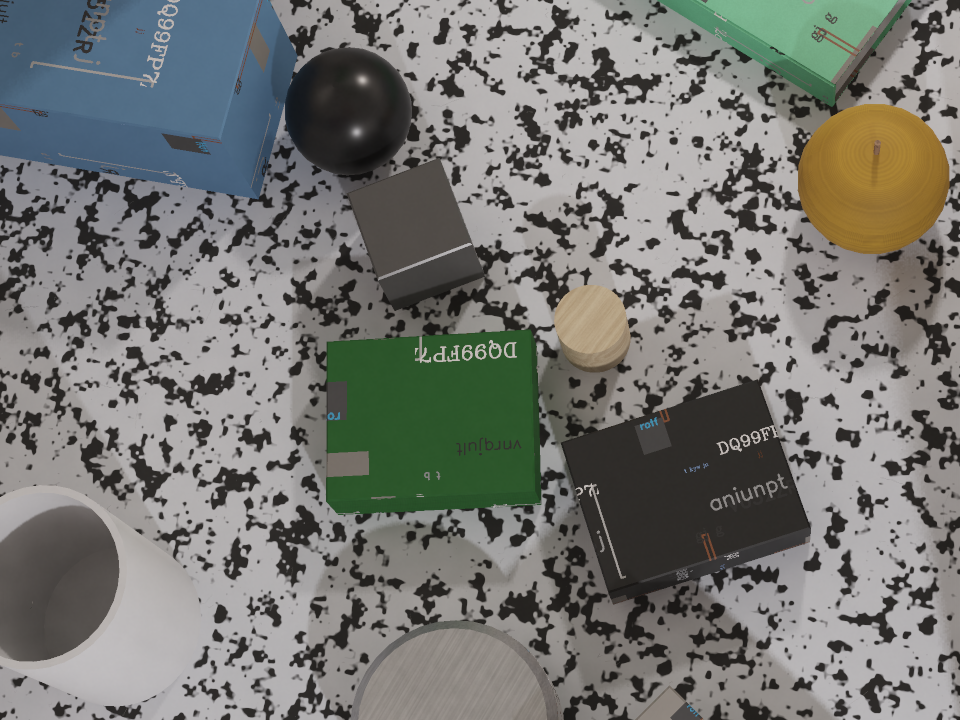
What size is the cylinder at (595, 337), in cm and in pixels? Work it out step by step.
Actual size: about 3.8 cm
Opposite edges: (579, 287), (606, 369)
Size in the image = sqrt((606 - 579)^2 + (369 - 287)^2) = 86 px
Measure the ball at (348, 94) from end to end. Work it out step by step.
Actual size: about 5.6 cm
Opposite edges: (348, 47), (348, 174)
Size in the image = 174 - 47 = 127 px
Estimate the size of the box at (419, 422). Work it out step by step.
Actual size: about 9.1 cm
Opposite edges: (326, 427), (538, 417)
Size in the image = sqrt((538 - 326)^2 + (427 - 417)^2) = 212 px
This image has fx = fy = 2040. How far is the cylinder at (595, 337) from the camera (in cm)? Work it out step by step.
Distance = focal length * actual size / size in the image = 2040 * 3.8 / 86 = 90.1 cm
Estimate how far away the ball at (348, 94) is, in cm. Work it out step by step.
Distance = focal length * actual size / size in the image = 2040 * 5.6 / 127 = 90.0 cm
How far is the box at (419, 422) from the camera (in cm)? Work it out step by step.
Distance = focal length * actual size / size in the image = 2040 * 9.1 / 212 = 87.6 cm
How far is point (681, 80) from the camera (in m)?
0.924
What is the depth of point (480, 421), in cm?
86.1
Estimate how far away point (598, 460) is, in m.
0.848
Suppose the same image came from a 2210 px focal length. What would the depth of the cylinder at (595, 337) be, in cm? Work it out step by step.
Distance = focal length * actual size / size in the image = 2210 * 3.8 / 86 = 97.7 cm
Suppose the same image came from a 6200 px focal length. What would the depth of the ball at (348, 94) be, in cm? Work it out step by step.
Distance = focal length * actual size / size in the image = 6200 * 5.6 / 127 = 273.4 cm
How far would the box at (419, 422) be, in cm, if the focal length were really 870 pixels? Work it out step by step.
Distance = focal length * actual size / size in the image = 870 * 9.1 / 212 = 37.3 cm
